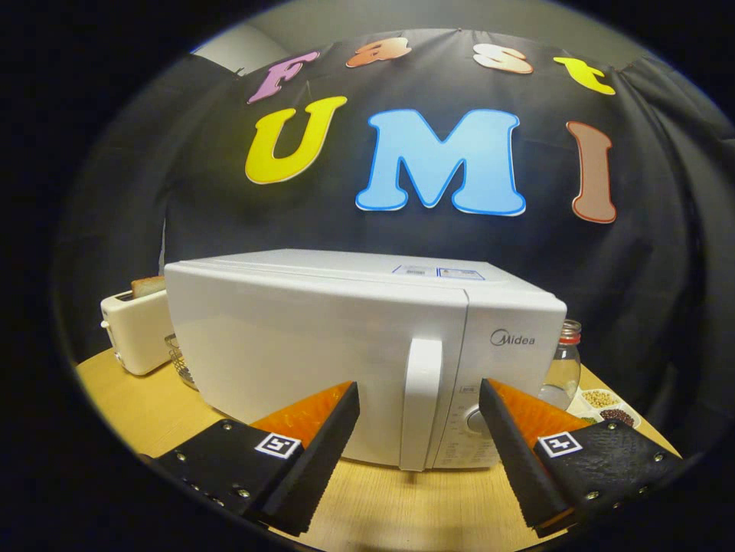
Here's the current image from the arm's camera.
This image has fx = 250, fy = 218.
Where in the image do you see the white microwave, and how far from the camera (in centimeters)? (324, 337), 15.9 centimetres
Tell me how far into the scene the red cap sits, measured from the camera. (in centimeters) Relative to the camera, the red cap sits at a depth of 14.1 centimetres.
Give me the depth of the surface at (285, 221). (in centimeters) Looking through the camera, the surface at (285, 221) is about 58.7 centimetres away.
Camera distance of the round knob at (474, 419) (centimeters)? Relative to the camera, the round knob at (474, 419) sits at a depth of 14.1 centimetres.
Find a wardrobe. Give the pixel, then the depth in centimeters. This image doesn't seem to have a wardrobe in it.
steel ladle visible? No.
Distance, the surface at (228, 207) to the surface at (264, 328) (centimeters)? Measured point to point, the surface at (228, 207) and the surface at (264, 328) are 63.8 centimetres apart.
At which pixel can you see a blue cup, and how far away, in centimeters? I'd need a view that shows the blue cup, and this one doesn't.
